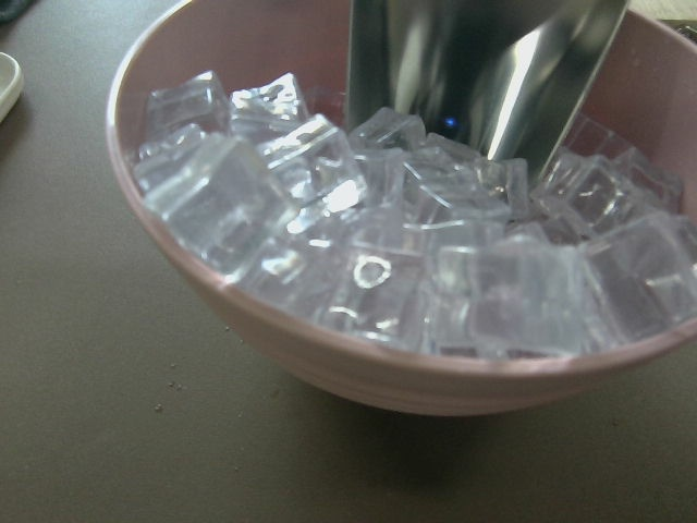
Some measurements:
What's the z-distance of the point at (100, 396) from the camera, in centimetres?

20.6 cm

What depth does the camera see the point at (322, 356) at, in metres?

0.114 m

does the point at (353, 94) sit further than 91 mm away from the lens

Yes

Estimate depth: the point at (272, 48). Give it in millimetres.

203 mm

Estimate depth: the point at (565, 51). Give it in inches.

7.1 in

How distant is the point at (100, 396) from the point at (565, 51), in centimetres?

22.1 cm

